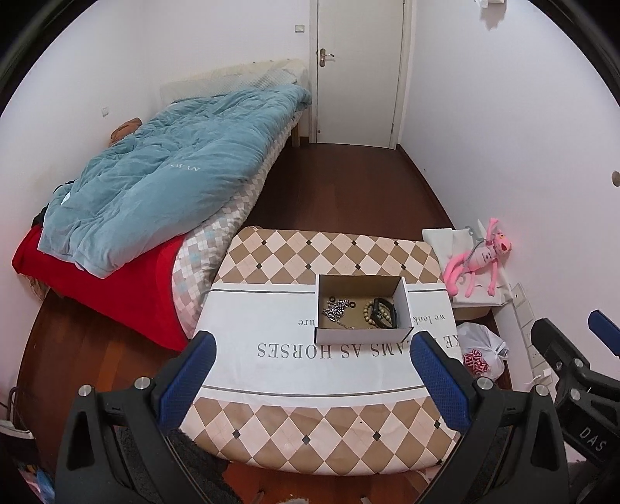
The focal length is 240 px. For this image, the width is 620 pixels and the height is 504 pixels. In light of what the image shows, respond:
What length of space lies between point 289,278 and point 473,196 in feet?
3.634

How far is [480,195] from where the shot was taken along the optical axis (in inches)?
37.62

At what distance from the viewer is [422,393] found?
36.6 cm

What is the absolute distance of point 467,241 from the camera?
96.9 centimetres

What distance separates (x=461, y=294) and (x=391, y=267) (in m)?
0.464

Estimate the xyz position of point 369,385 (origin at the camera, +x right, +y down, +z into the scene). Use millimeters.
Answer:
(107, 224, 385)

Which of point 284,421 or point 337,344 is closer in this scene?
point 284,421

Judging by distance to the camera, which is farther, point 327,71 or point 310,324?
point 327,71

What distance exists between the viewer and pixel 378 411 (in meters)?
0.350

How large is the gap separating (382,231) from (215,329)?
45.55 inches

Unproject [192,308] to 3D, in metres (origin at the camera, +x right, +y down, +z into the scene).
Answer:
(-0.292, 0.112, 0.528)

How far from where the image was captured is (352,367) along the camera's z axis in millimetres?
411

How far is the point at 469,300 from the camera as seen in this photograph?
0.781m

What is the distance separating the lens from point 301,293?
1.724 ft

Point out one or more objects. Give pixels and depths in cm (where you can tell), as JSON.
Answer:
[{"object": "silver chain", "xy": [337, 310]}, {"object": "beige bead bracelet", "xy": [368, 309]}, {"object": "pink plush toy", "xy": [484, 256], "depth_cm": 81.7}, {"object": "blue quilt", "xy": [167, 175], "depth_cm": 55.4}, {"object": "checkered cloth", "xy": [310, 427], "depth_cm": 33.6}, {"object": "open cardboard box", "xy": [403, 301], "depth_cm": 44.6}]

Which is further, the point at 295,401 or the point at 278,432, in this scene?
the point at 295,401

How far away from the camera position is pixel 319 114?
6.733ft

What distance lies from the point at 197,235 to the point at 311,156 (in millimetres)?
1753
